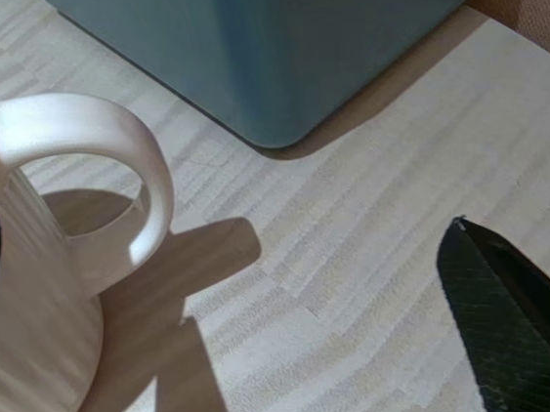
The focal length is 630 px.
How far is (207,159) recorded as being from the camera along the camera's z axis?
0.734ft

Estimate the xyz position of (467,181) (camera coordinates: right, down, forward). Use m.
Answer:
(0.058, -0.007, 0.207)

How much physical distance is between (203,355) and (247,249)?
0.04 meters

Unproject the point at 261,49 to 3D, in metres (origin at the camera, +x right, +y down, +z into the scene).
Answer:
(-0.005, -0.043, 0.178)

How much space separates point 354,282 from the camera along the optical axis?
19.1 cm

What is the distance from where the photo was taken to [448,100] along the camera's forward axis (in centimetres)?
22.6

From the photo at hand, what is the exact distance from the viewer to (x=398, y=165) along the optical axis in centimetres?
21.3

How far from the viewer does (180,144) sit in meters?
0.23

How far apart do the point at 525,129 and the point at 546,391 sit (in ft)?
0.47

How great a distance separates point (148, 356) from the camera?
18.4 cm

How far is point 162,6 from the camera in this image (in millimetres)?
191

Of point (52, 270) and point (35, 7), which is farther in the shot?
point (35, 7)

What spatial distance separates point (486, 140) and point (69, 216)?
0.465 feet

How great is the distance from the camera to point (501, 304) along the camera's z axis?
98 millimetres

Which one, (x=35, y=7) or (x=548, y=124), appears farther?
(x=35, y=7)

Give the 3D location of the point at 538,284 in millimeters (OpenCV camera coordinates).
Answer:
(39, 12, 100)

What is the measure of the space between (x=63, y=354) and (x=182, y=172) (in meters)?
0.09

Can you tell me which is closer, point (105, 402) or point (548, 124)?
point (105, 402)

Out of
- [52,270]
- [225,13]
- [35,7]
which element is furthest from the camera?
[35,7]

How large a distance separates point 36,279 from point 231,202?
0.288 ft

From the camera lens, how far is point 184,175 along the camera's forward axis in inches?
8.71

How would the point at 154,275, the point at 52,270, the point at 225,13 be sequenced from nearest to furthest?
1. the point at 52,270
2. the point at 225,13
3. the point at 154,275

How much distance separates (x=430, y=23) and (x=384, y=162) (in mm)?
54
